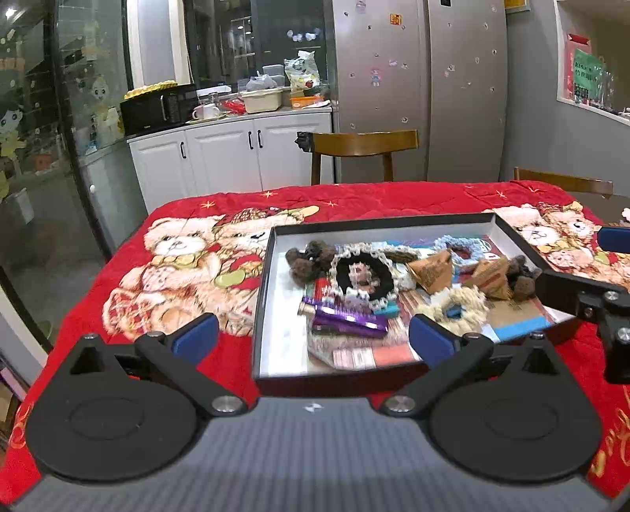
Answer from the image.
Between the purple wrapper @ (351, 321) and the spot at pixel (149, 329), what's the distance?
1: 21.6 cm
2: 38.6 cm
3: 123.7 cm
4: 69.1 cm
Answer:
1: 21.6 cm
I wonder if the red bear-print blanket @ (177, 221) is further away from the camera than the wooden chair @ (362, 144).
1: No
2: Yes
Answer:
1: No
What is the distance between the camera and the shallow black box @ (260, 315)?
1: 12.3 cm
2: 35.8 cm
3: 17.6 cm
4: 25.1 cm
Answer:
4: 25.1 cm
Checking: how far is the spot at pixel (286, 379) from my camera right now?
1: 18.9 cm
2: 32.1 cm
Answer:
1: 18.9 cm
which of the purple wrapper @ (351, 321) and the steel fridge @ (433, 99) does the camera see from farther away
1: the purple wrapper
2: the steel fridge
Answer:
2: the steel fridge
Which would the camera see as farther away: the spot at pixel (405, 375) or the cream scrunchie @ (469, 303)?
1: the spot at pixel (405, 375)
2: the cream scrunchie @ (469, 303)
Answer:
2: the cream scrunchie @ (469, 303)
